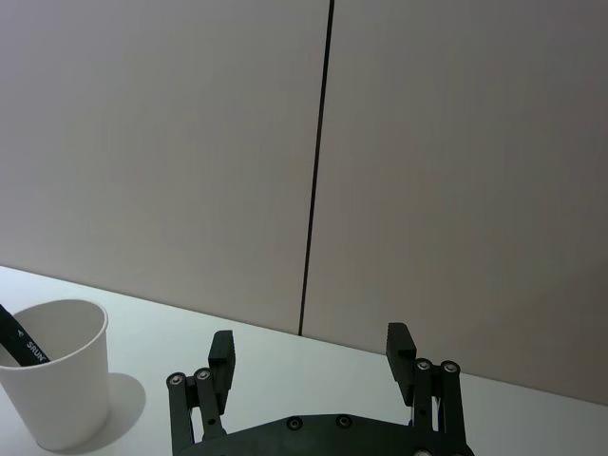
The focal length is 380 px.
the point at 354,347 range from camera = 47.2 centimeters
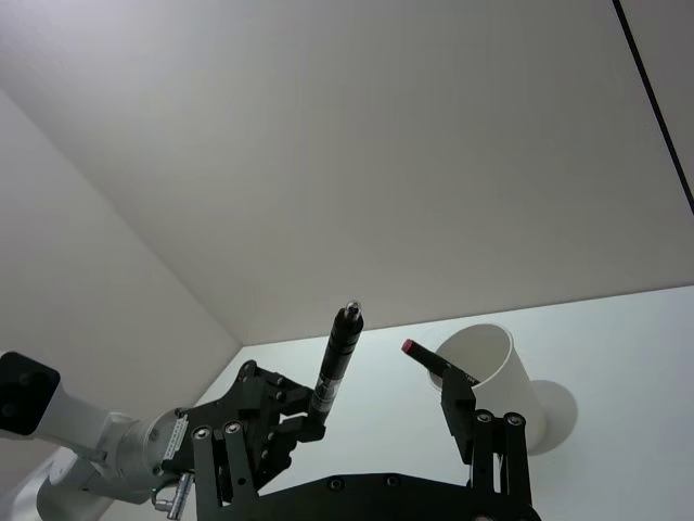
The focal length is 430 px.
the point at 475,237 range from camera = 55.3 centimeters
